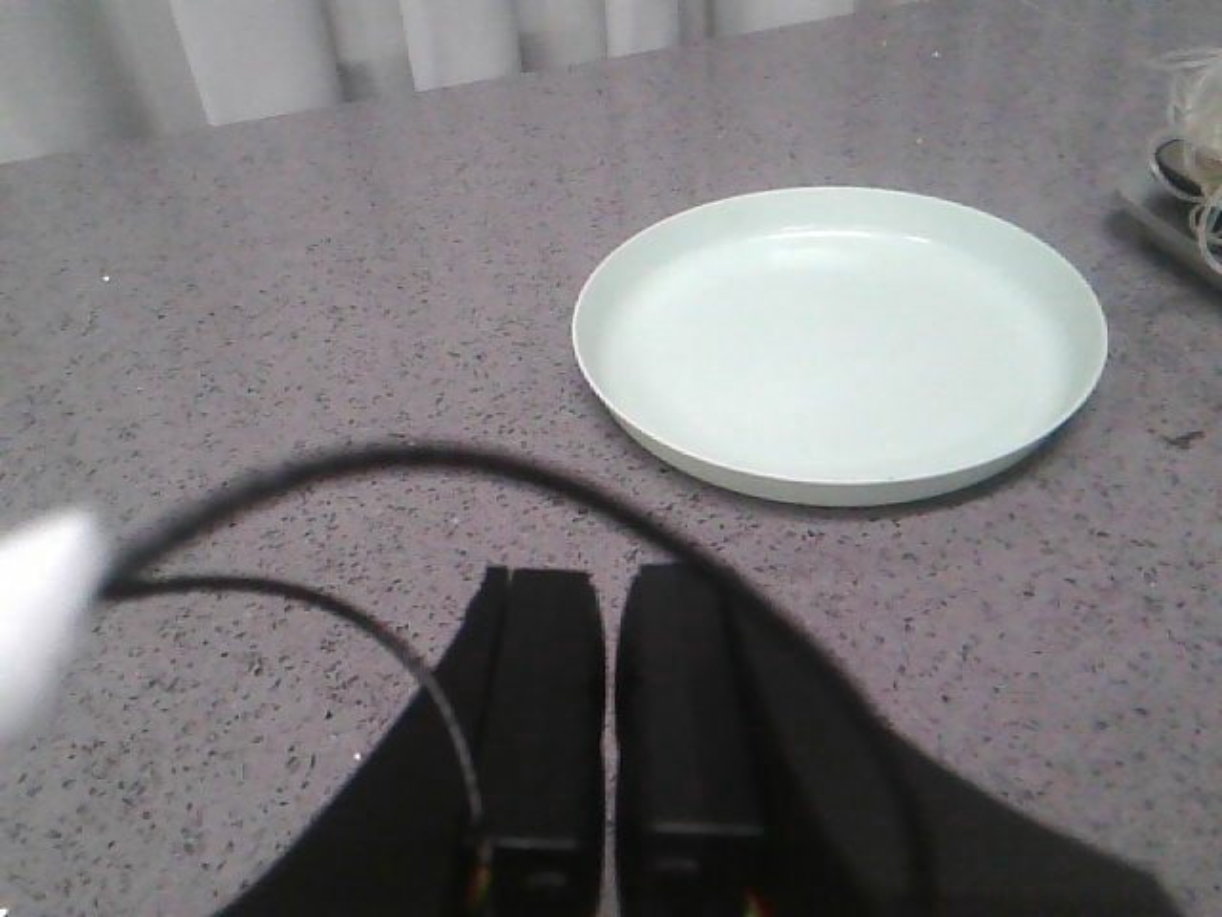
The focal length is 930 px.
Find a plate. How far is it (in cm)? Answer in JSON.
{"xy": [804, 344], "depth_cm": 35.2}
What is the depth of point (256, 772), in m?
0.240
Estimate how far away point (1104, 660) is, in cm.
24.2
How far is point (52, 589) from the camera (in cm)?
29.6
